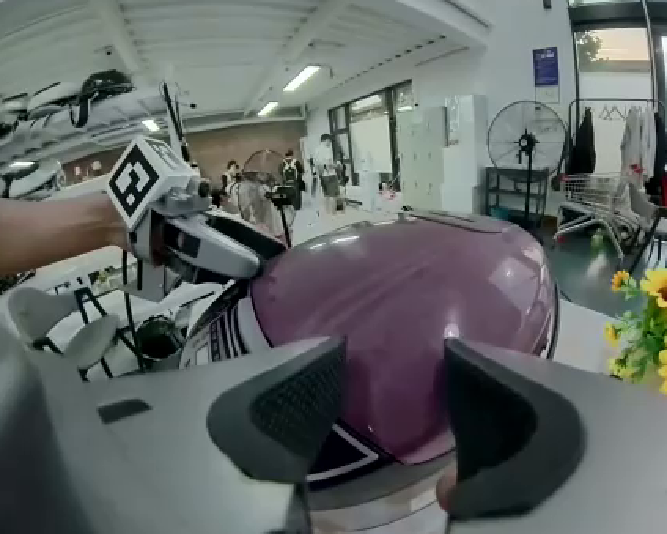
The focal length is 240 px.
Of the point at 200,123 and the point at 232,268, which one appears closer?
the point at 232,268

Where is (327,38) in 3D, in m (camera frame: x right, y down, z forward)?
(-0.263, -2.988, 2.368)

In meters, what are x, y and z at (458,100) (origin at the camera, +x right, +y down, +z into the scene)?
(1.524, -2.142, 2.289)

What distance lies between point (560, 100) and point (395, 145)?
3.262m

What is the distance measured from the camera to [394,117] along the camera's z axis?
4.060m

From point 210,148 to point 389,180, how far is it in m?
4.576

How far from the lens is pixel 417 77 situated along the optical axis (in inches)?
116.87

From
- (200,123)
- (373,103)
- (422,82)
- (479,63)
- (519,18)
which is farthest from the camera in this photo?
(200,123)

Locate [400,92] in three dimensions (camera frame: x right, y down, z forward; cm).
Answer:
(113.0, -331.7, 364.9)

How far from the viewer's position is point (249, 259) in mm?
227

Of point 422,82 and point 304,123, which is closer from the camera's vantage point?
point 422,82

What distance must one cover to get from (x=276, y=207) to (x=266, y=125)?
4907 mm

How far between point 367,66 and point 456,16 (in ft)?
7.973

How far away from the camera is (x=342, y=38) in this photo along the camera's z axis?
2.402 m

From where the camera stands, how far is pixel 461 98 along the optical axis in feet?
7.358

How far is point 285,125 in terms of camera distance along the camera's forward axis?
583.6 centimetres

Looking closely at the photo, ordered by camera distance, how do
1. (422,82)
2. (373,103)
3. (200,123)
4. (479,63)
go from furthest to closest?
(200,123) → (373,103) → (422,82) → (479,63)

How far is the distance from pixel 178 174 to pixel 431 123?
3424 millimetres

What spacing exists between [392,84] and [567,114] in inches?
122.45

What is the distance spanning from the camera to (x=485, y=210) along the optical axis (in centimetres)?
273.7

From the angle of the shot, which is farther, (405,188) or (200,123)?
(200,123)

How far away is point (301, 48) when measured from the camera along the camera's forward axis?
223.9cm

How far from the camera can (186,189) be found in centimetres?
26.0
